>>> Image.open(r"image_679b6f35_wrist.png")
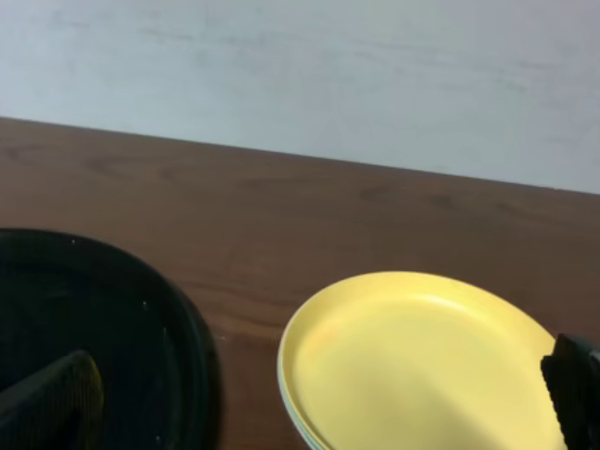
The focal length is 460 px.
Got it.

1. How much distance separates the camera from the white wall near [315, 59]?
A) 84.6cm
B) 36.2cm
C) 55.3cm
C
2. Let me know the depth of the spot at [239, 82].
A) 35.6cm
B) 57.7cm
B
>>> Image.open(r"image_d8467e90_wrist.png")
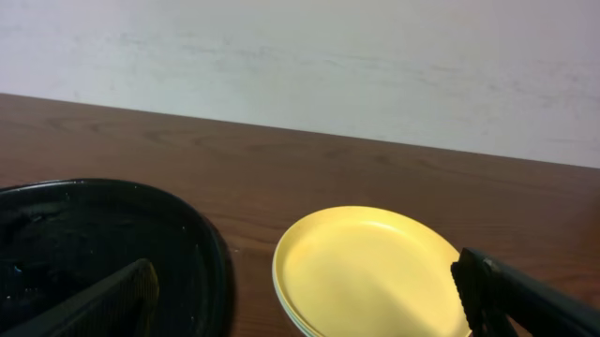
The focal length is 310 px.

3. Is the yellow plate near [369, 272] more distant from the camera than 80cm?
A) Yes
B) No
B
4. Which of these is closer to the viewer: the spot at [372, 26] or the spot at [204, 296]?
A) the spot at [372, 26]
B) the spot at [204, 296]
B
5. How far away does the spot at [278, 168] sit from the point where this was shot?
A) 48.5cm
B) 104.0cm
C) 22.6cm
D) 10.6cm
A
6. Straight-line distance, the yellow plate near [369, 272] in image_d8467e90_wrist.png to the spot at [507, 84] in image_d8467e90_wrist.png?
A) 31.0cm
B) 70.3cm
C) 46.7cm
C
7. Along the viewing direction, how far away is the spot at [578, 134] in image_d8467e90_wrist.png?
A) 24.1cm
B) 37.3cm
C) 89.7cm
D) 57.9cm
D
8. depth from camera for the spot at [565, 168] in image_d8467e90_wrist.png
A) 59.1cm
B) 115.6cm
A
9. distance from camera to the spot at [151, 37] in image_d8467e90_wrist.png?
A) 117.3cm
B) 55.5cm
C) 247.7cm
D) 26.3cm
B
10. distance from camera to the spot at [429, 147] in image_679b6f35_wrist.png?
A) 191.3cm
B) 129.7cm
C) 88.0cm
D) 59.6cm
D
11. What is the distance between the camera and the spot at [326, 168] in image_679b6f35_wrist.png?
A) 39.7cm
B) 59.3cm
B
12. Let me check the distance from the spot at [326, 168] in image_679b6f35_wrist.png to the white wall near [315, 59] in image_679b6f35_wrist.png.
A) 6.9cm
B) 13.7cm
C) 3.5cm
B
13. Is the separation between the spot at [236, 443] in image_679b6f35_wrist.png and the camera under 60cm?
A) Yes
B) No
A
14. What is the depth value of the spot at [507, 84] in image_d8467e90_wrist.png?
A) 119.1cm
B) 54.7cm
B
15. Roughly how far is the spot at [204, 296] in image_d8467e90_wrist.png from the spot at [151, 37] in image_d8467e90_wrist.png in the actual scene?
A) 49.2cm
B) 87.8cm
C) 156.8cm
A
